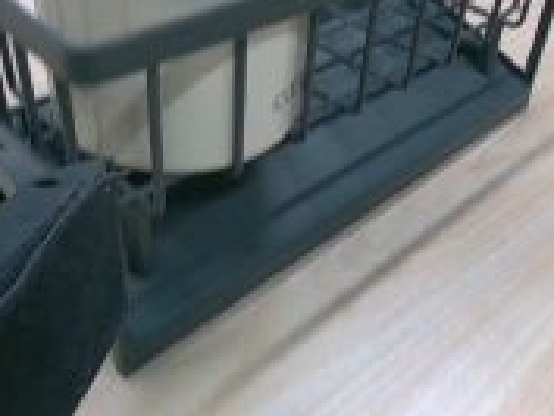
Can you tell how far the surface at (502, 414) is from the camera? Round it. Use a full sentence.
The distance from the camera to the surface at (502, 414) is 20 cm.
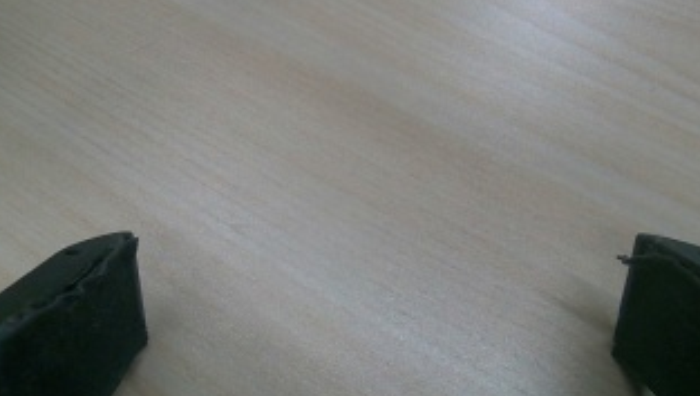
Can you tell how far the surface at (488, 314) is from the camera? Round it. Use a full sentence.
The distance from the camera to the surface at (488, 314) is 10 cm.
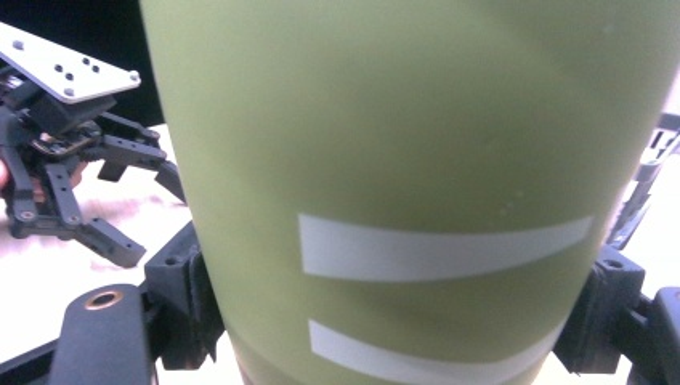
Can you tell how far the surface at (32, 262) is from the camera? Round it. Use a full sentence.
The distance from the camera to the surface at (32, 262) is 25 cm.
